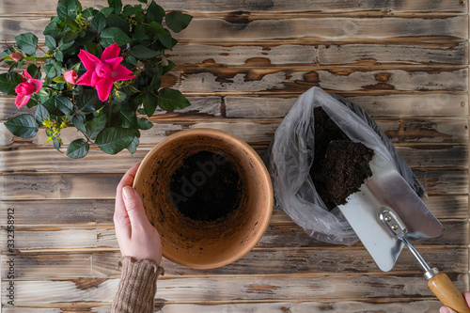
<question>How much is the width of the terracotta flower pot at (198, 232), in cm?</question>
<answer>20.9 centimetres</answer>
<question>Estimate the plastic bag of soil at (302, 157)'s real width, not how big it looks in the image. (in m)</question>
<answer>0.230 metres</answer>
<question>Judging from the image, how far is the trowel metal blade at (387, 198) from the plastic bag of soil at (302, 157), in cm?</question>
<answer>14.3 centimetres</answer>
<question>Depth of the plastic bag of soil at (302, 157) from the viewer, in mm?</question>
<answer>634 millimetres</answer>
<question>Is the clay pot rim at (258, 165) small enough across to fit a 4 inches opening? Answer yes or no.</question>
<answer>no</answer>
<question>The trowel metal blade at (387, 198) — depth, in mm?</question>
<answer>645 millimetres</answer>
